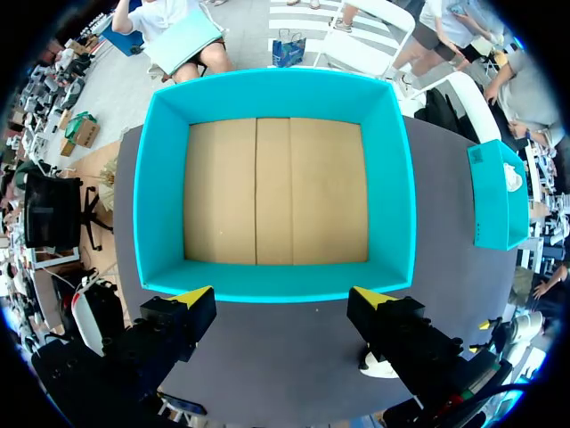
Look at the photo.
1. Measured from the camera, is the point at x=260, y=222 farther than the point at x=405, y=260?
Yes.
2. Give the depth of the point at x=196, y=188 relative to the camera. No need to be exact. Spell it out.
Three hundred thirty-one millimetres.
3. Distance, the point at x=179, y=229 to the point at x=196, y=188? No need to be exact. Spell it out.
Eighty-five millimetres.
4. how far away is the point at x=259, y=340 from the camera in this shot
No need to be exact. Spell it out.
Three hundred thirty-nine millimetres.
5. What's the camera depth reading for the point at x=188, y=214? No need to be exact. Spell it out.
Three hundred thirty-two millimetres.
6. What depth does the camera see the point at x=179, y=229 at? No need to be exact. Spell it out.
Three hundred nineteen millimetres.
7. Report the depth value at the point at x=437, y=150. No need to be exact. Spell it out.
Three hundred forty millimetres.
